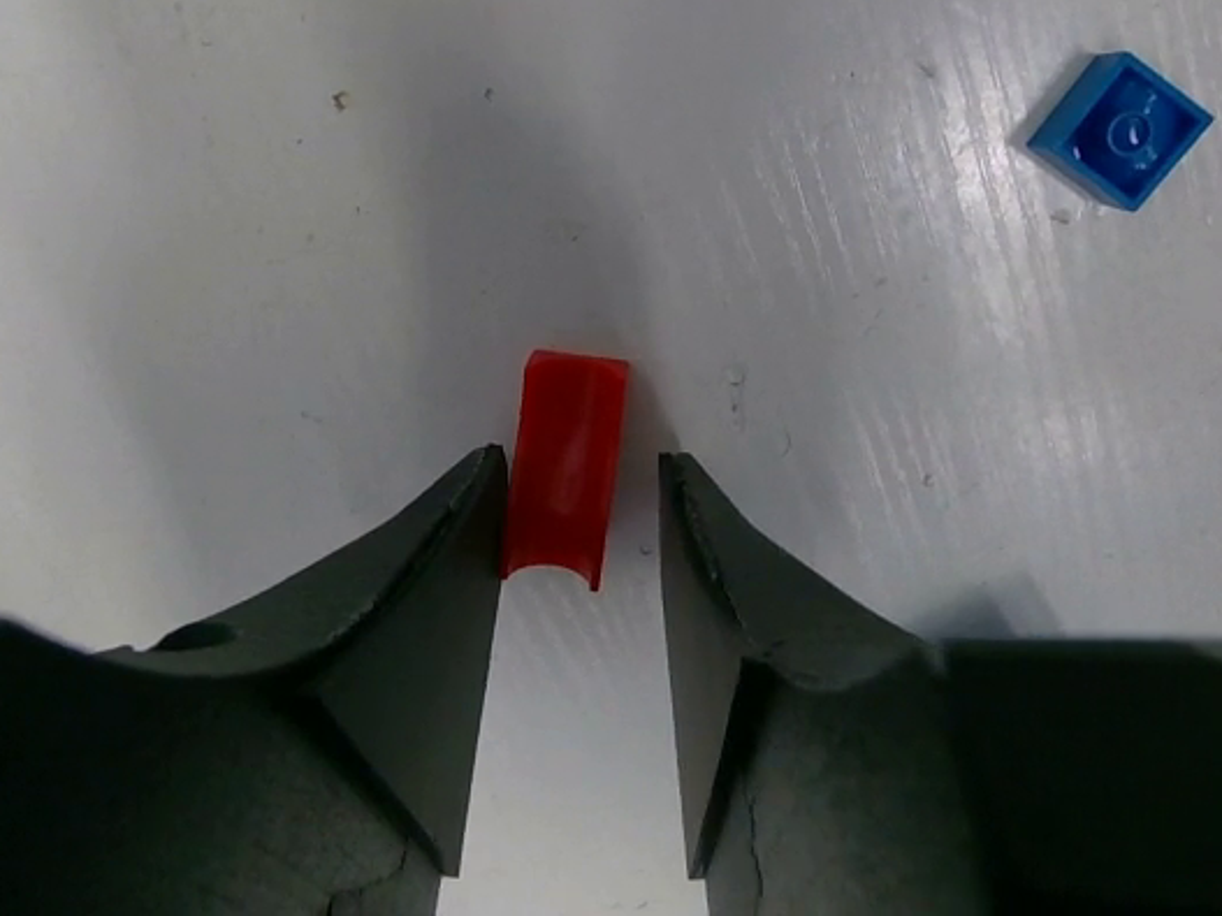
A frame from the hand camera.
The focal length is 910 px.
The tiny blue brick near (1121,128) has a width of 1.7cm.
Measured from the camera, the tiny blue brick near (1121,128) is 12.5cm away.
